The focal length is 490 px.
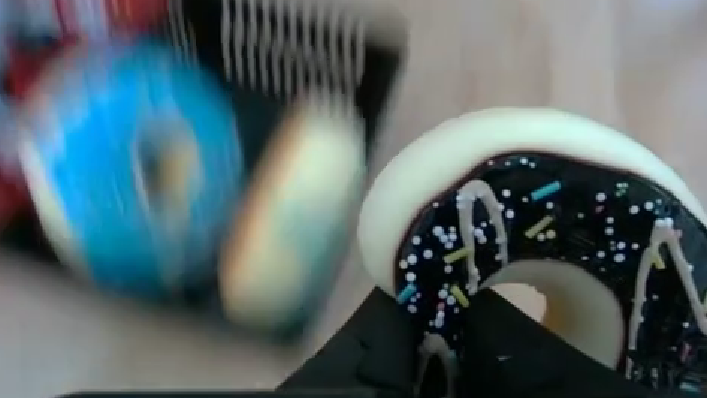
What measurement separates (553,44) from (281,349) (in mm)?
246

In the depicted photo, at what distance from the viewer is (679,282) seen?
0.093 m

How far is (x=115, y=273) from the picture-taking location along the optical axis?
17.2cm

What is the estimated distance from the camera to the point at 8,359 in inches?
7.13

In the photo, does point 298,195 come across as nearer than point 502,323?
No

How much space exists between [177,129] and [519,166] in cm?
12.7

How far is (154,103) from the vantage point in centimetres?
17.1

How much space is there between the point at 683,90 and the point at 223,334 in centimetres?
31.5

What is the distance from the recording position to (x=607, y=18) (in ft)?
1.050

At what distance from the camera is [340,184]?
0.167 metres

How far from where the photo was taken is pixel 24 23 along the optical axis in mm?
234

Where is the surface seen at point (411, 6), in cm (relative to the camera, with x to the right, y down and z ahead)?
(3.6, -11.7, 29.4)

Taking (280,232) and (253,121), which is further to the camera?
(253,121)

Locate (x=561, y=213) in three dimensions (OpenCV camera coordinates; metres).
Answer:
(0.039, 0.003, 0.089)

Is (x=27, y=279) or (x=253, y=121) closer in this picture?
(x=27, y=279)

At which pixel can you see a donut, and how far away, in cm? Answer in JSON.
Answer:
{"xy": [553, 250], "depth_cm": 9.1}

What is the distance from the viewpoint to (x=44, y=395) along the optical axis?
0.178 meters

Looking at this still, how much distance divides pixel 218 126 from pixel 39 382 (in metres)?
0.113
